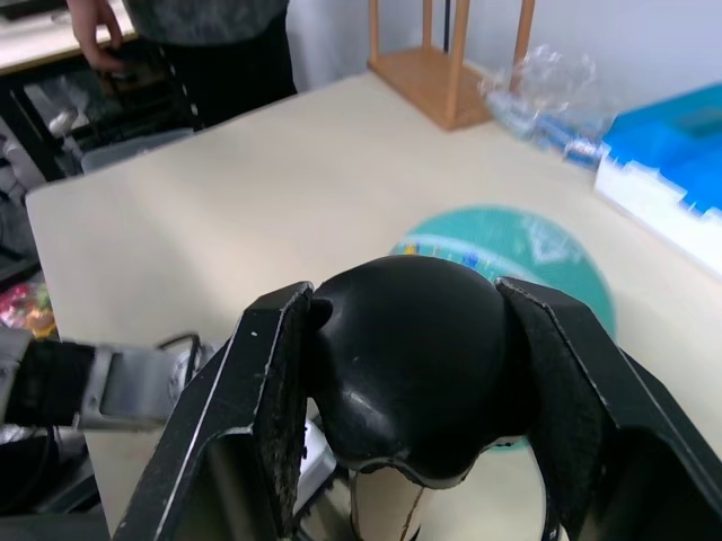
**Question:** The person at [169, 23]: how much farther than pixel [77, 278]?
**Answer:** Just about 36.1cm.

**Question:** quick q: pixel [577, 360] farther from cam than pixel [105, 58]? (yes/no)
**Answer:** no

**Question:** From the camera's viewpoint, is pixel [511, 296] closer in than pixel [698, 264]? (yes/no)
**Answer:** yes

